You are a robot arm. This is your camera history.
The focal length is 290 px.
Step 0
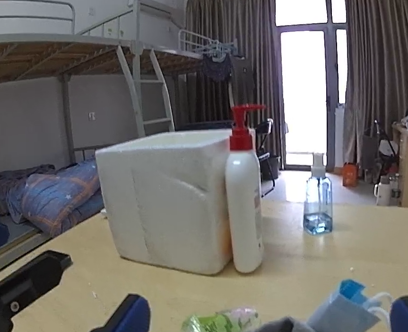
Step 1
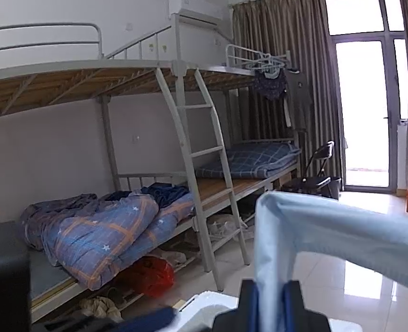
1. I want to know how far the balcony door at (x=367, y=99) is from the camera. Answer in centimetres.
304
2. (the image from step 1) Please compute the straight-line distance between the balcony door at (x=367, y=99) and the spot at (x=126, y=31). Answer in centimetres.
281
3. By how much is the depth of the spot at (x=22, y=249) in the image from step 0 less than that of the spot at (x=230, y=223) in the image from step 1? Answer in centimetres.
102
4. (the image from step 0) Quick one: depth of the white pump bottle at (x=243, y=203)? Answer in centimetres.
32
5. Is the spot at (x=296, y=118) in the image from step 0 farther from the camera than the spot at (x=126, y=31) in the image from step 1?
yes
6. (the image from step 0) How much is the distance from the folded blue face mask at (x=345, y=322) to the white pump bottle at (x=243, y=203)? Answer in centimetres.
18
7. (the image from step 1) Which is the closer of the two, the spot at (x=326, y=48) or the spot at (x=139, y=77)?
spot at (x=139, y=77)
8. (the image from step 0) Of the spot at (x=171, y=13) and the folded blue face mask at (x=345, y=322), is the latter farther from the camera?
no
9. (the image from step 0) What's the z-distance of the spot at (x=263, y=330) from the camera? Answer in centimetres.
16
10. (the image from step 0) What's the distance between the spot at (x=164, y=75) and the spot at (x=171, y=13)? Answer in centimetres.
96
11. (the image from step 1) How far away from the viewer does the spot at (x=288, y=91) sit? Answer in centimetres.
307
